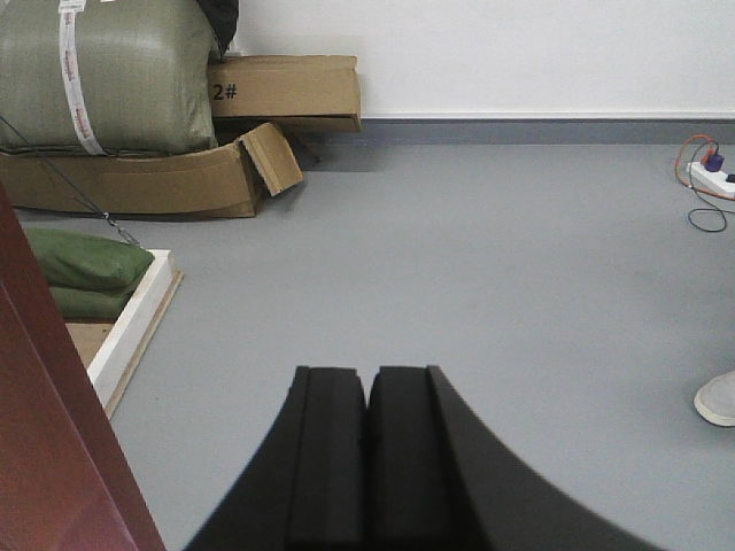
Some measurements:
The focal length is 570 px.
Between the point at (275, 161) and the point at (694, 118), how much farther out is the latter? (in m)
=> Depth difference is 0.29m.
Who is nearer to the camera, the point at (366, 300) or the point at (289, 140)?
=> That would be the point at (366, 300).
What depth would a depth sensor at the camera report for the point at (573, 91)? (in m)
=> About 2.14m from the camera.
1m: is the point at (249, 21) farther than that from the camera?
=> Yes
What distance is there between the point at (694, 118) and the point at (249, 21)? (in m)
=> Approximately 1.68m.
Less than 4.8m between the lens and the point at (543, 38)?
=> Yes
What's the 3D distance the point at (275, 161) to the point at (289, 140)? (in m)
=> 0.32m or so.
